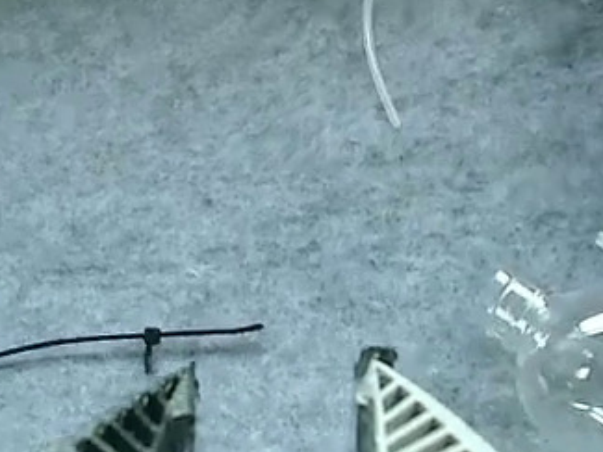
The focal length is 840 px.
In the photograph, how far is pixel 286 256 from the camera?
0.836 ft

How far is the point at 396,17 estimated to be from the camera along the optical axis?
29.4cm

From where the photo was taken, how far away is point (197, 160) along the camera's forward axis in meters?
0.282

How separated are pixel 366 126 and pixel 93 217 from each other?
0.314 ft

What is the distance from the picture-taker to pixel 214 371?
0.241m

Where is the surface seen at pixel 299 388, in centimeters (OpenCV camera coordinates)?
(0.0, 4.5, 23.2)

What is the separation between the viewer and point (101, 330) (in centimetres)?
25.6

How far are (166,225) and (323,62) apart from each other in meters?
0.079

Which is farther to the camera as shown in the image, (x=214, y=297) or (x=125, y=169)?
(x=125, y=169)

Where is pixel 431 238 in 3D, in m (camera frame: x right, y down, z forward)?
(0.037, 0.004, 0.247)

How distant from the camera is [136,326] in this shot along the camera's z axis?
0.254 metres

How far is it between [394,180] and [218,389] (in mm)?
83

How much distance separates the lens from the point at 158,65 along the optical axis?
0.310 m

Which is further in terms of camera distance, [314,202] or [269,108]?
[269,108]

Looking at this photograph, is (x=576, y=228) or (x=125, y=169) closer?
(x=576, y=228)

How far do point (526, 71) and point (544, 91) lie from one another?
1.0cm

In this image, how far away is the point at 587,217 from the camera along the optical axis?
0.786 feet
